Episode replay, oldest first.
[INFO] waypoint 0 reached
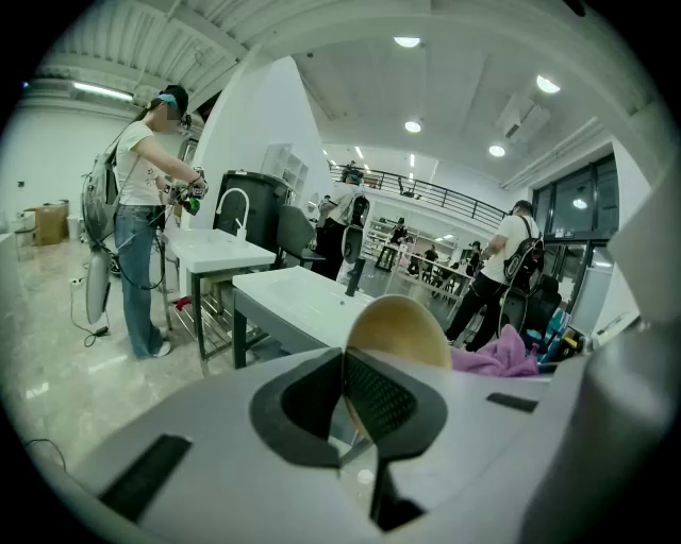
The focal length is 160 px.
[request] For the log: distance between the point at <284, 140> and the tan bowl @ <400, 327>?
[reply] 303.4 centimeters
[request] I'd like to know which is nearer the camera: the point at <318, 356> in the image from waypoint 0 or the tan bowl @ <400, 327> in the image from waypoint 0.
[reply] the point at <318, 356> in the image from waypoint 0
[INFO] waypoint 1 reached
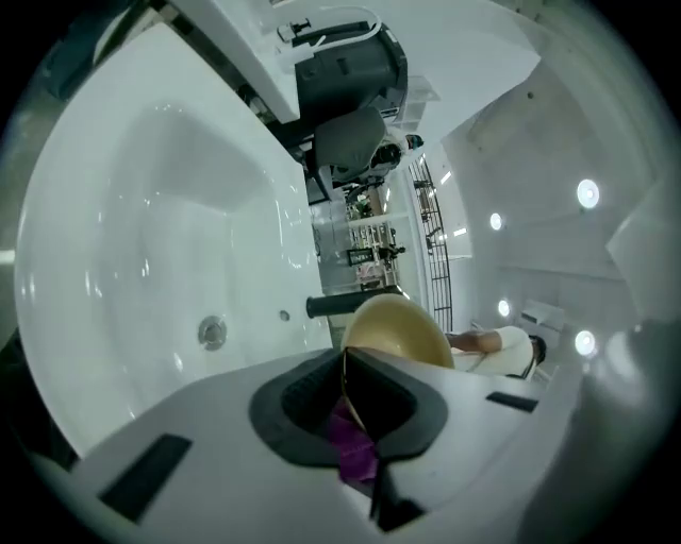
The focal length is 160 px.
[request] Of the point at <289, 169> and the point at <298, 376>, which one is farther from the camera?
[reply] the point at <289, 169>
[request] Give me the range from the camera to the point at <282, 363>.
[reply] 7.6 centimeters
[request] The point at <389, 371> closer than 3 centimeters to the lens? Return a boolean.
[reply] false
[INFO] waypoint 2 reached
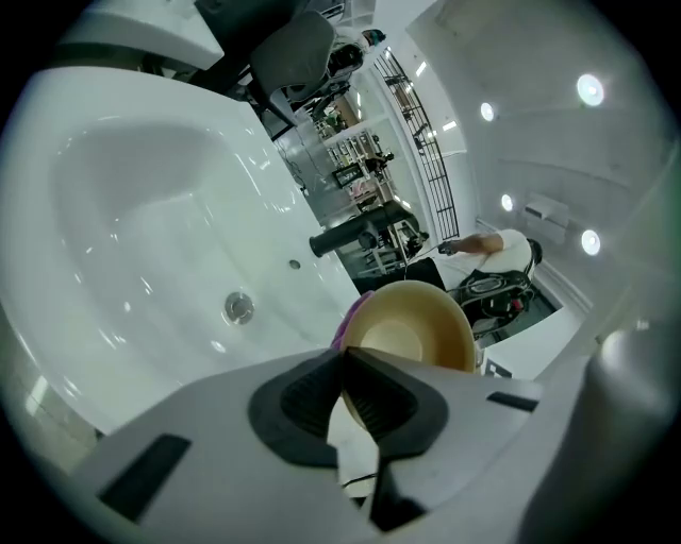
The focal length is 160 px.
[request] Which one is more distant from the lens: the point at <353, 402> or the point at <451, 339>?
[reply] the point at <451, 339>
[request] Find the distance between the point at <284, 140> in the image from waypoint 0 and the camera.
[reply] 207.3 centimeters
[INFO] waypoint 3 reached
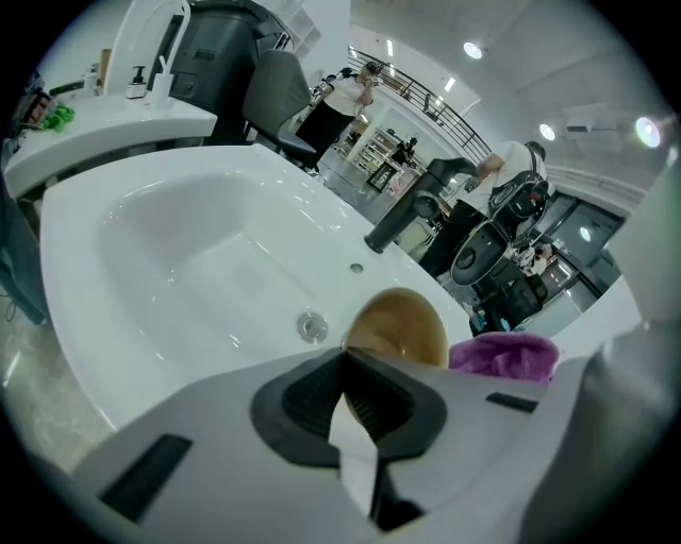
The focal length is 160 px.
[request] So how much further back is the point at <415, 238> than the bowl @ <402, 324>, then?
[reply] 155.7 centimeters
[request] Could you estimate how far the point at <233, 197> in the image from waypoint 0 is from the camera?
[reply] 108.4 centimeters
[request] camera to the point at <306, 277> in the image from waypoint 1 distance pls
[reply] 32.3 centimeters
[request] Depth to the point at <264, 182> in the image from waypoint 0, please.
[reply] 106.2 centimeters
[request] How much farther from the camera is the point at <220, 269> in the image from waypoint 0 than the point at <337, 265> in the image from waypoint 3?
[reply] 32.4 centimeters
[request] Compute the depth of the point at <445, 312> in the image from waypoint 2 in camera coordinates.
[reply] 13.2 centimeters
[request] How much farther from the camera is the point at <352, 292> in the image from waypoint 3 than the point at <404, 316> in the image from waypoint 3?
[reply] 8.9 centimeters
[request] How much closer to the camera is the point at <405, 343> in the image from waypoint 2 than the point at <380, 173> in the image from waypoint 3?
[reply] 309.3 centimeters
